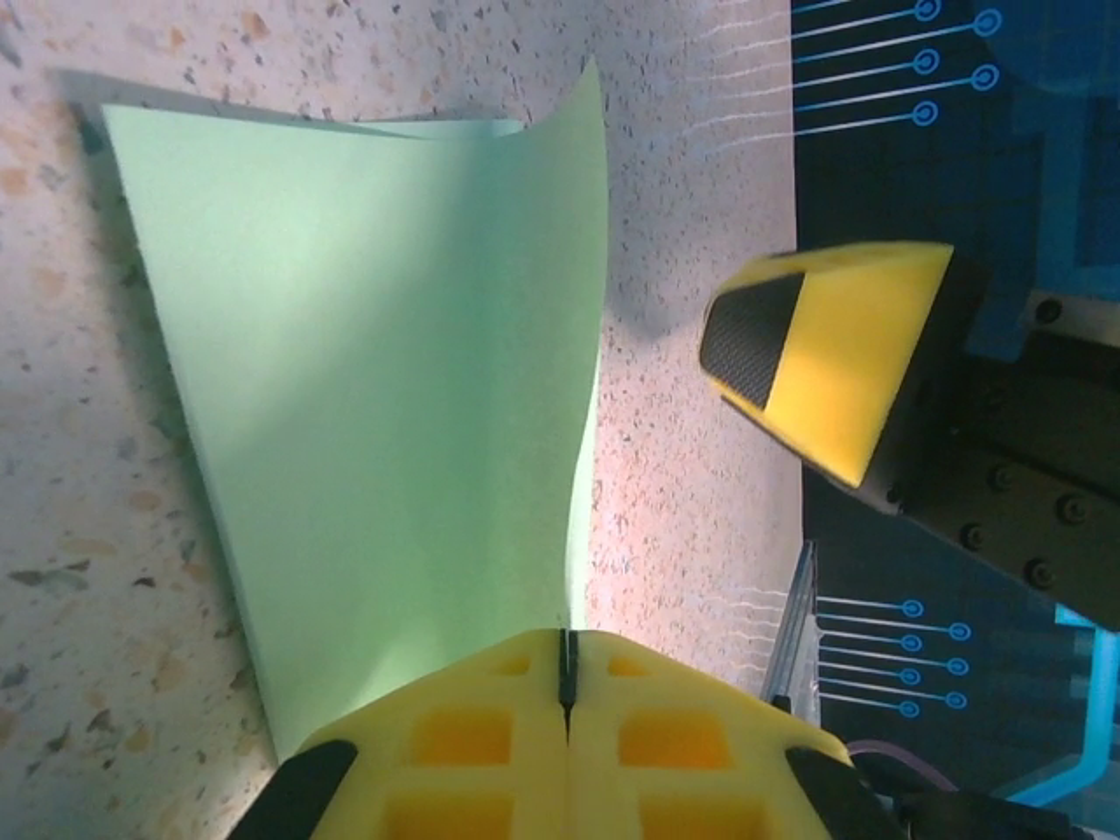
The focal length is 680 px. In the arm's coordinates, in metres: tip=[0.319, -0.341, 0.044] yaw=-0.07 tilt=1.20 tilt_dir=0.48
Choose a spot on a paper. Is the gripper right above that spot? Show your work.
Paper: at (378, 301)
Where the gripper would land: (396, 641)
Error right in the picture ≈ -0.007 m
Error up in the picture ≈ 0.052 m
Picture right, in the arm's axes = (cos(yaw), sin(yaw)) = (cos(-0.07), sin(-0.07)) = (0.998, -0.070)
Picture up, in the arm's axes = (-sin(yaw), cos(yaw)) = (0.070, 0.998)
Move = error right × picture right + error up × picture up = -0.007 × (0.998, -0.070) + 0.052 × (0.070, 0.998) = (-0.003, 0.052) m
Goal = tip + move = (0.319, -0.341) + (-0.003, 0.052) = (0.316, -0.289) m
Distance to move = √((-0.003)² + 0.052²) = 0.052 m
Lined up (within 0.02 m)? 0.052 ≥ 0.02, so no
